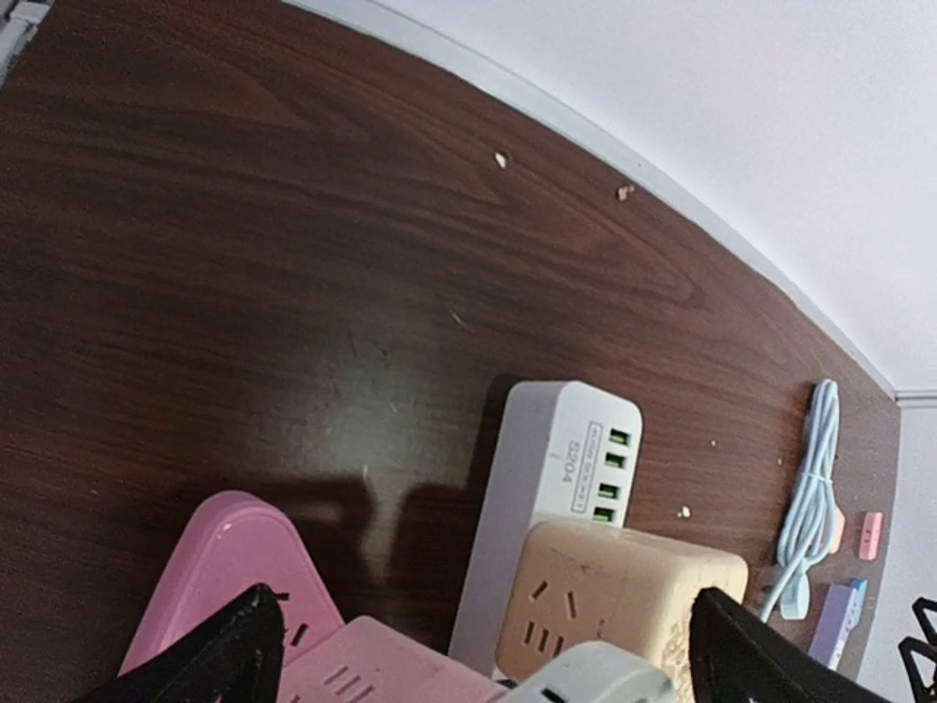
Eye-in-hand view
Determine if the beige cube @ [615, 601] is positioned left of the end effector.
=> Nope
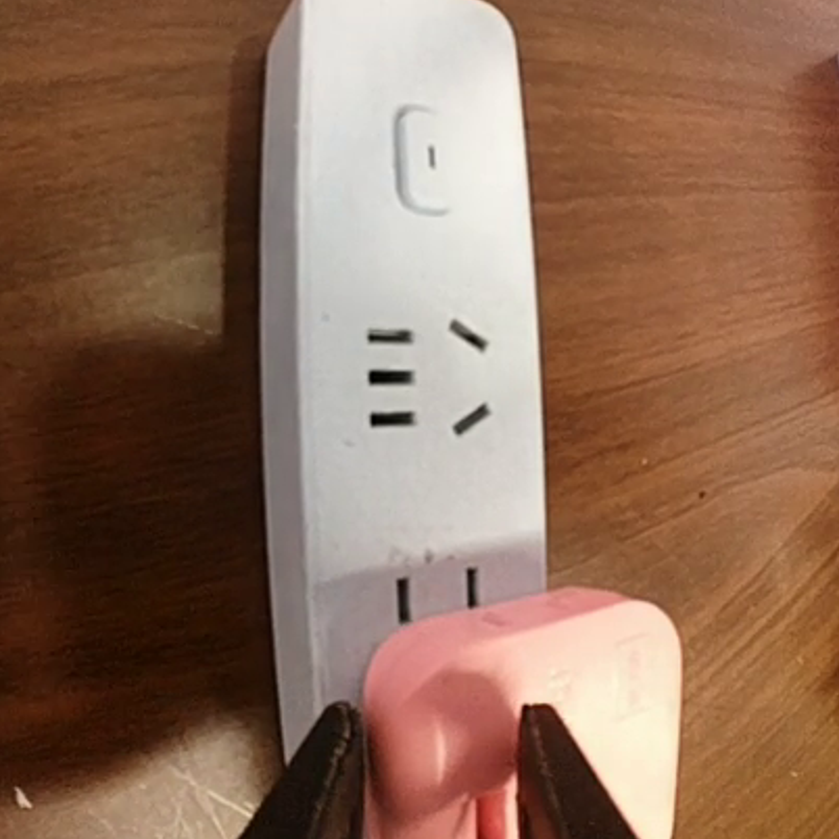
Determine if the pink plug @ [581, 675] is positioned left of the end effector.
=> Nope
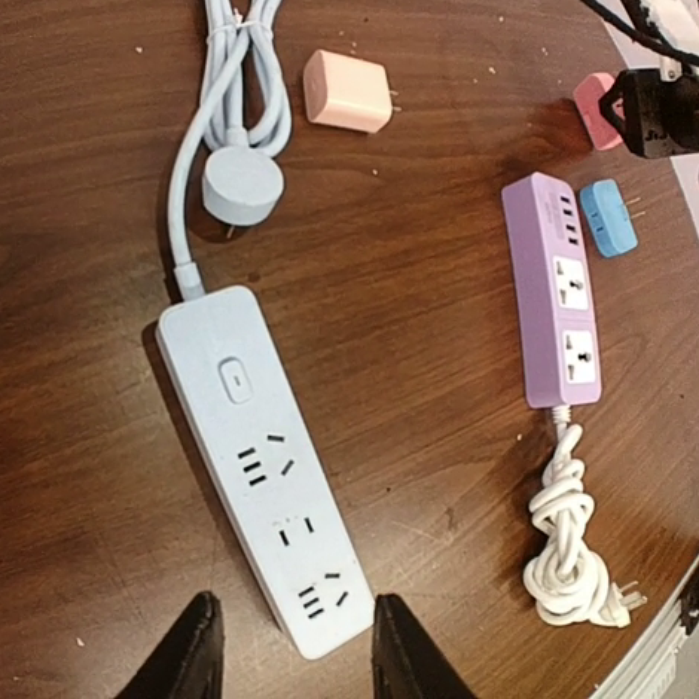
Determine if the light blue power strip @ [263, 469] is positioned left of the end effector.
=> Yep
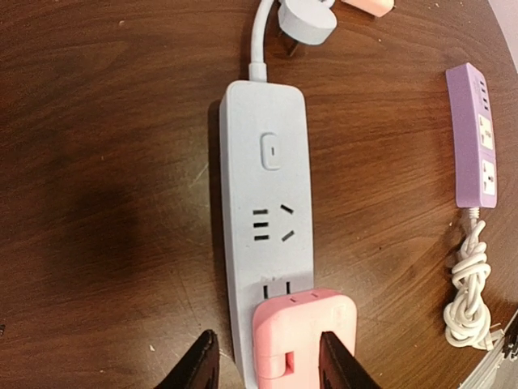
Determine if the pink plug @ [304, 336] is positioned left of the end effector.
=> Nope
